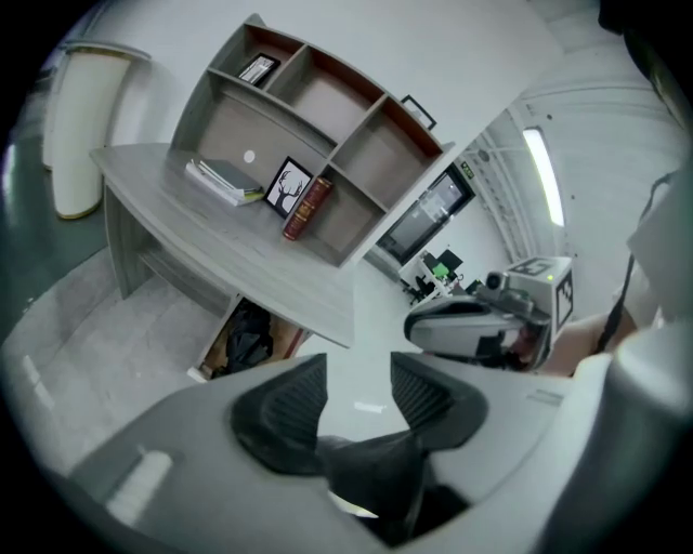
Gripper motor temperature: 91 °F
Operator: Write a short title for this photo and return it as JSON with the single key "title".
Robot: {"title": "Fisheye Gripper View of a Grey Desk with Shelves"}
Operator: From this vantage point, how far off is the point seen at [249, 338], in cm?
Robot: ~29.6 cm
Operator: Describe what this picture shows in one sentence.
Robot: A tilted fisheye view past black gripper fingers shows a grey wooden desk with a shelved hutch holding a red book, framed pictures and a stack of papers or folders, with an open drawer below and another handheld device on the right.
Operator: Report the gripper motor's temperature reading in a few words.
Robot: 91 °F
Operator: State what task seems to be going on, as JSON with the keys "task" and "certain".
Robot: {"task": "using grippers around a desk with an open drawer, perhaps to move something into or out of the drawer", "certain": false}
